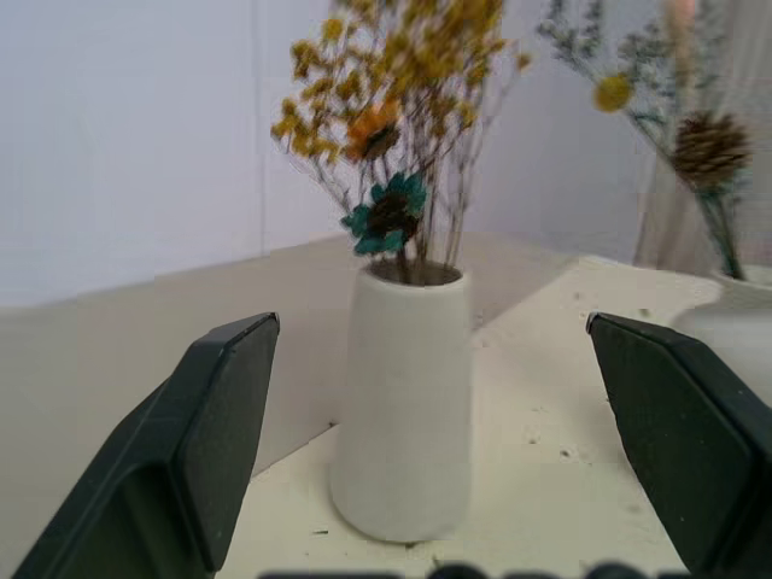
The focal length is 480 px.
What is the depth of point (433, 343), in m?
0.206
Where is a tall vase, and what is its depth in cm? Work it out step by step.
Pixel: (401, 473)
Endpoints: (344, 403), (470, 410)
Apparent size = sqrt((470 - 344)^2 + (410 - 403)^2) = 126 px
Physical size ≈ 6.2 cm
Distance from the camera = focal length * physical size / apparent size = 480 * 6.2 / 126 = 23.6 cm
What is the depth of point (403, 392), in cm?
21.1
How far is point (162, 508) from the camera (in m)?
0.061
